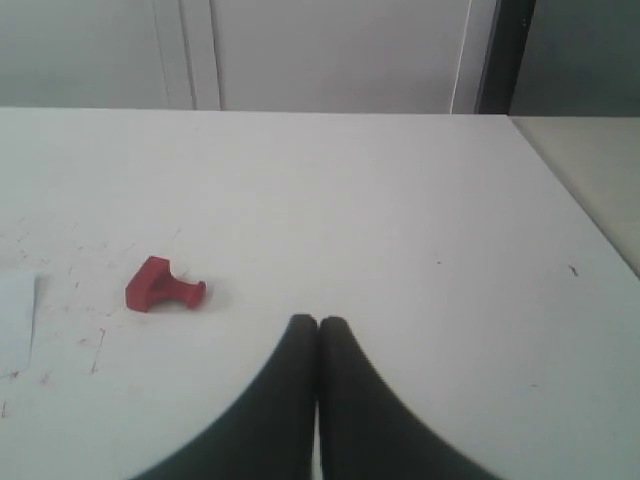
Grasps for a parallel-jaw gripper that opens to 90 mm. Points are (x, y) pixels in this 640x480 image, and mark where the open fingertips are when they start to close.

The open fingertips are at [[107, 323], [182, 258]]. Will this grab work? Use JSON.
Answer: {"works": true}

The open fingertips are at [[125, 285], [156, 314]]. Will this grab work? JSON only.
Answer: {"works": true}

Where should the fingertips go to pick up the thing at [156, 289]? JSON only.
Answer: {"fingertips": [[119, 328], [187, 259]]}

